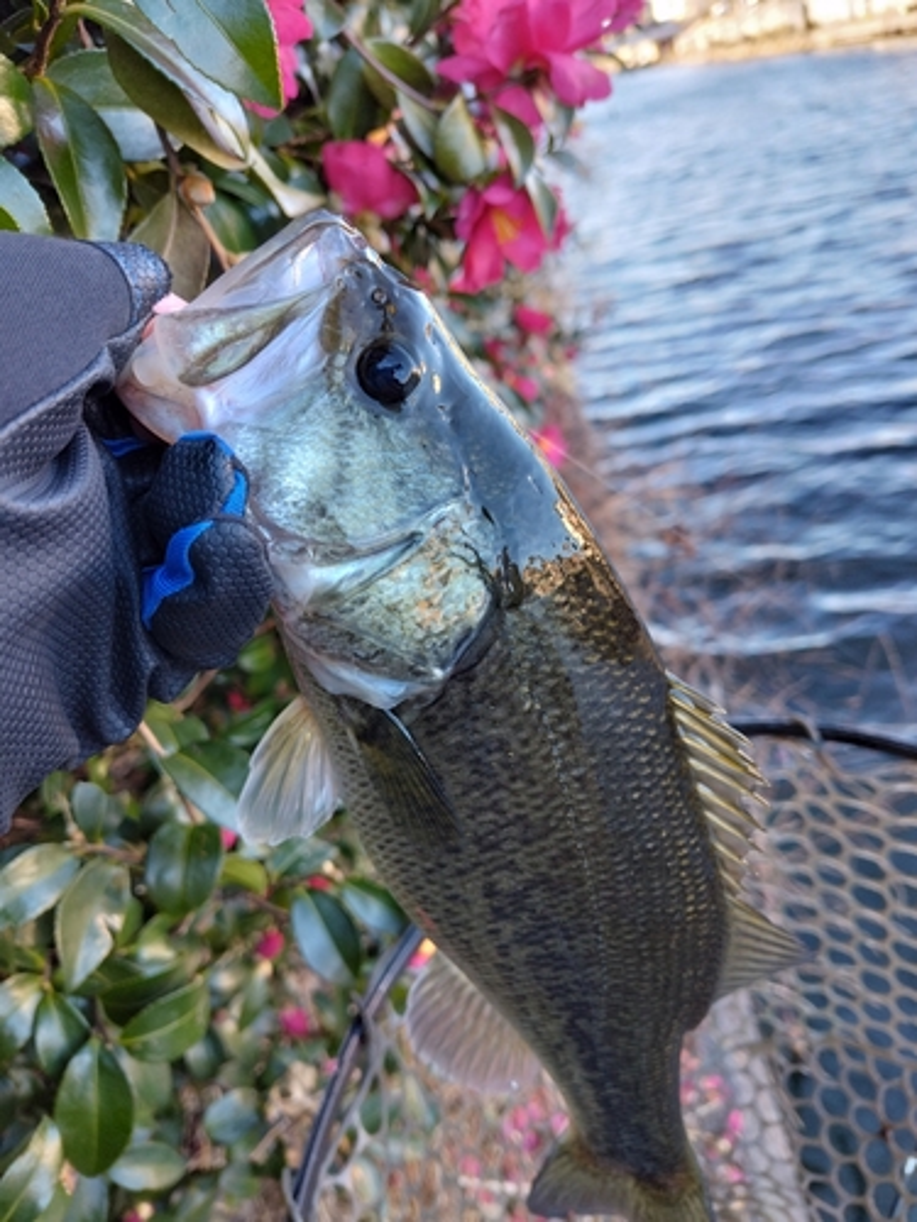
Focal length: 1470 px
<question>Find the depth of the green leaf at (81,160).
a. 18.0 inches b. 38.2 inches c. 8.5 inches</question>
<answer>a</answer>
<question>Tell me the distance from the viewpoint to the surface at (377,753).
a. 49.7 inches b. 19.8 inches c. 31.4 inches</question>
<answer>b</answer>
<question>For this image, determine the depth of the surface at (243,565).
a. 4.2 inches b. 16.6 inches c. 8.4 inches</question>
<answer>b</answer>
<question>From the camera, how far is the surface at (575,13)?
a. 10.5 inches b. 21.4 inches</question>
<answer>b</answer>
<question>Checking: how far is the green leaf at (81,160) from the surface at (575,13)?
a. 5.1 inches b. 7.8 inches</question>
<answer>b</answer>
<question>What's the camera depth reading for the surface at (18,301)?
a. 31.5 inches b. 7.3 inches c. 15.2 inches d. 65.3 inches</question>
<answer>c</answer>
